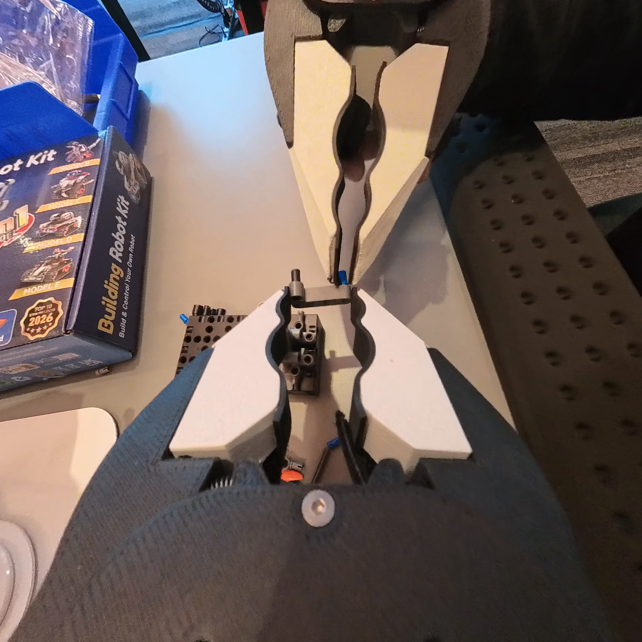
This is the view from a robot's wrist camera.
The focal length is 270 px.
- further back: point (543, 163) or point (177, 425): point (543, 163)
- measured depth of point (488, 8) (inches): 4.1
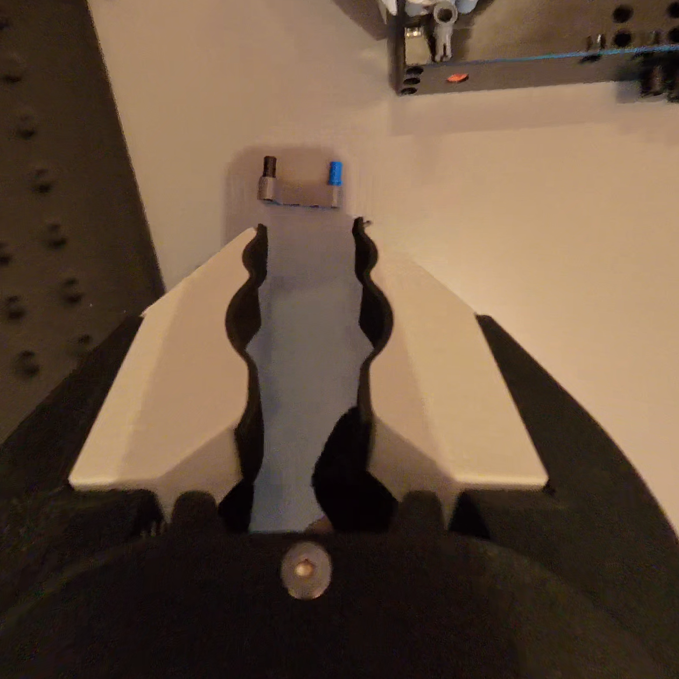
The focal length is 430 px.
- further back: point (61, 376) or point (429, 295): point (61, 376)
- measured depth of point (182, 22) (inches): 6.1
